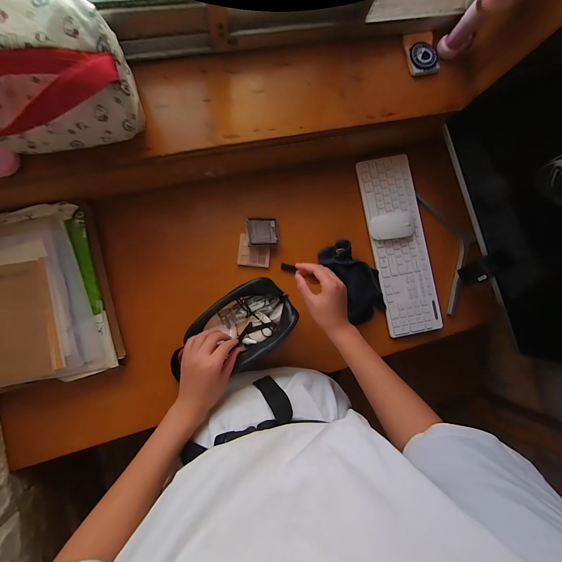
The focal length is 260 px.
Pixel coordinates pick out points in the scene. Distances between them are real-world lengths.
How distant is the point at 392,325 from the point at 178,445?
50.6 centimetres

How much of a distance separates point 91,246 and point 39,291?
0.392 ft

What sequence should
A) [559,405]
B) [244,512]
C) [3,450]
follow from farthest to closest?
[559,405] > [3,450] > [244,512]

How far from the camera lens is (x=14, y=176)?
0.427 meters

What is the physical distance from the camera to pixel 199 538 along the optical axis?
0.694ft

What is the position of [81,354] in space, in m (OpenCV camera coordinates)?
(-0.379, 0.140, 0.498)

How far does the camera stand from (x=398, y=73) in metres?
0.538

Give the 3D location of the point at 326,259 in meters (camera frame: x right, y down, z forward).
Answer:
(0.104, -0.049, 0.597)

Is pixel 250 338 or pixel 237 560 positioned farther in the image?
pixel 250 338

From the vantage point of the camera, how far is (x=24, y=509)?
0.527 m

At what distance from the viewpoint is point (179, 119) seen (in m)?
0.465

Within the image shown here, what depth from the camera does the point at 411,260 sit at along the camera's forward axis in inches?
24.96

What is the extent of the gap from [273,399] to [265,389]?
0.044 m

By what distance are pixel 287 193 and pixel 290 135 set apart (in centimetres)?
17.4

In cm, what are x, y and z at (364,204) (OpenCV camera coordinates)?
(20.3, -18.6, 63.9)

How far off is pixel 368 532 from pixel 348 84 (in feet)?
2.252

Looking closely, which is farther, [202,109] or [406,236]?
[406,236]

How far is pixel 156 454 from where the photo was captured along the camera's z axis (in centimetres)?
36.1

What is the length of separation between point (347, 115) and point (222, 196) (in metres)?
0.334

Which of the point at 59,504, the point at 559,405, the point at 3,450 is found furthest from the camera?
the point at 559,405

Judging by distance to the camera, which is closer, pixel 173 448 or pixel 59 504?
pixel 173 448

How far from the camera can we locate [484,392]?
1032 millimetres

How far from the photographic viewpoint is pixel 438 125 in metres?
0.595
